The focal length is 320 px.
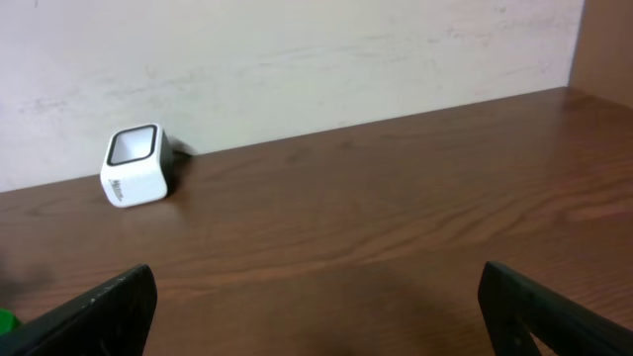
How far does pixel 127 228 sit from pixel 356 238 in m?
0.319

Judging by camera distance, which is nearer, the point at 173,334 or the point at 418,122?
the point at 173,334

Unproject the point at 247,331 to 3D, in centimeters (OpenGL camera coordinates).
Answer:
(-5.6, -13.3, -27.3)

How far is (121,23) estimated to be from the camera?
0.501 m

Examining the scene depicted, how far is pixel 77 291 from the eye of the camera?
0.351 meters

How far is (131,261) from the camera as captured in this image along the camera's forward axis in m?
0.379

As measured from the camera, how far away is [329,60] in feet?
1.847

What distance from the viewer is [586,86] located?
582 mm

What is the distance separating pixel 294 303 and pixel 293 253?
0.209 ft

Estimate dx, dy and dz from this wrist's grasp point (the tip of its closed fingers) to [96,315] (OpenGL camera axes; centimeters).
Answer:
(-4.7, 0.4, 2.6)

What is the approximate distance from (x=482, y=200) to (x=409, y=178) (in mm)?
94

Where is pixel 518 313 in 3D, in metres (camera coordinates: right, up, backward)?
(0.051, -0.034, -0.079)

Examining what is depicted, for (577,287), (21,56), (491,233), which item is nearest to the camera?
(577,287)

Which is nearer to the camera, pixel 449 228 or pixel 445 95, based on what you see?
pixel 449 228

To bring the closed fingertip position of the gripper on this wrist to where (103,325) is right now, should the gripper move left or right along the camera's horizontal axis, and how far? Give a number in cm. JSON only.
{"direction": "left", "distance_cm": 4.6}

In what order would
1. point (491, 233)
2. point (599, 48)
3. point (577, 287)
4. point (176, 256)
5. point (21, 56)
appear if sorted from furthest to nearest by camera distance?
point (599, 48) → point (21, 56) → point (176, 256) → point (491, 233) → point (577, 287)

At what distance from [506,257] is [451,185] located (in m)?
0.128

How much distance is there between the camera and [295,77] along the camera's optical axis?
570 mm

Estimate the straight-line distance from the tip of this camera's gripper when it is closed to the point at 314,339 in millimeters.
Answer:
188

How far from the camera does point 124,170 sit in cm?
46.3

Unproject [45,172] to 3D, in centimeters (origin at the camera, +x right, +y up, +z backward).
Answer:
(-51.4, 0.8, -60.8)

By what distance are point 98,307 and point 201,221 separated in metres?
0.373

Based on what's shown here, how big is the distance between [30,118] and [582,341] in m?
0.750

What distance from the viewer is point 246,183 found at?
49.7 centimetres

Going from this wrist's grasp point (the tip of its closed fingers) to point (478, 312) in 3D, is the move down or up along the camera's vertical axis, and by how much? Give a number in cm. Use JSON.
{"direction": "down", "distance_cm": 7.3}

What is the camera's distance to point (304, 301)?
0.290m

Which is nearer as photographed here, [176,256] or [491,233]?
[491,233]
